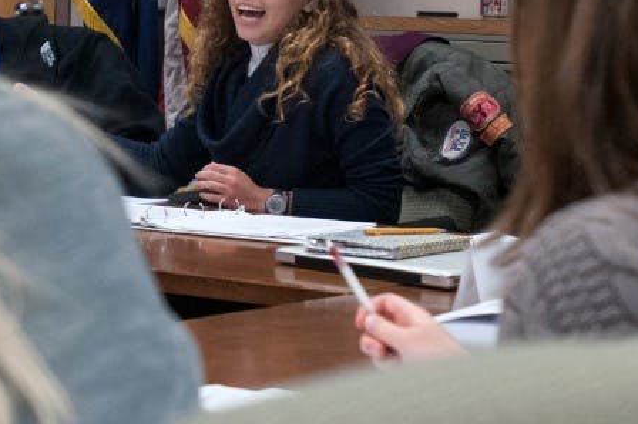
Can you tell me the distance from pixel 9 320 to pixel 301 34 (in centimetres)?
286

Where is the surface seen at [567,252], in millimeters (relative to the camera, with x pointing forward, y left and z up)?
(1132, -174, -28)

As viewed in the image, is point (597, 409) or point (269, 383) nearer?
point (597, 409)

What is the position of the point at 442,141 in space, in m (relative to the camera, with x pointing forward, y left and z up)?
(3.77, -0.29, 0.17)

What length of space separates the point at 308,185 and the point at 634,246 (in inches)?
98.0

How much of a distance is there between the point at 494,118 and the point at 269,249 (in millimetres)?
1178

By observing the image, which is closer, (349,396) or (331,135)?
(349,396)

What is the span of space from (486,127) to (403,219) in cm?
29

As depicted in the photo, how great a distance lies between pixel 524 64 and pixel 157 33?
4175 millimetres

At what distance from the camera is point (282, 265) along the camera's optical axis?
2522 millimetres

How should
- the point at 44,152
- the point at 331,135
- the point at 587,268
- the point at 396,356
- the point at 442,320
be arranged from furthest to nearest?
the point at 331,135, the point at 442,320, the point at 396,356, the point at 587,268, the point at 44,152

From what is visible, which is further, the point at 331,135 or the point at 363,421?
the point at 331,135

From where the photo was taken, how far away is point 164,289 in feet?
7.97

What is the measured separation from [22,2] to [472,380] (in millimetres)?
5639

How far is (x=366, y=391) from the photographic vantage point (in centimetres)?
33

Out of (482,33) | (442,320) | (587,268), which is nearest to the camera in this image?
(587,268)

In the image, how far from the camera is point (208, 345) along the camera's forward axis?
1.84 meters

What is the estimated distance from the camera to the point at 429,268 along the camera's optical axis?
92.3 inches

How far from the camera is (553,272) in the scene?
1.13 metres

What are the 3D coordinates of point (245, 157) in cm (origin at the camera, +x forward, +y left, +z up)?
(361, 17, 13)

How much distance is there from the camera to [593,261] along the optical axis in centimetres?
112

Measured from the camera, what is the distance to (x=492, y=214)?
3.74m

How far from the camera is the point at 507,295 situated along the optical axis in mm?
1202
